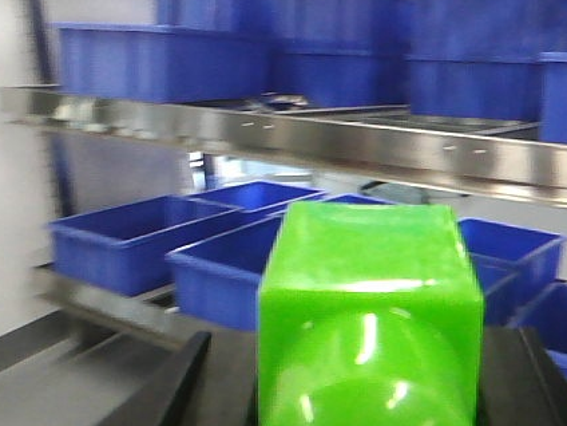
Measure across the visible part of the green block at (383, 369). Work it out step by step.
Physical size ≈ 3.2 cm
Opposite edges: (257, 367), (479, 371)
Apparent size = sqrt((479 - 257)^2 + (371 - 367)^2) = 222 px
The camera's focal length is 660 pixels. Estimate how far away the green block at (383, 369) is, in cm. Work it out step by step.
Depth = focal length * physical size / apparent size = 660 * 3.2 / 222 = 9.5 cm
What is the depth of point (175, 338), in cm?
165.0
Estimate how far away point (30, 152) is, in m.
2.09
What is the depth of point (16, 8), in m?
1.96
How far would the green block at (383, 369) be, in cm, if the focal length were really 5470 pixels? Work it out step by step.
Depth = focal length * physical size / apparent size = 5470 * 3.2 / 222 = 78.8 cm
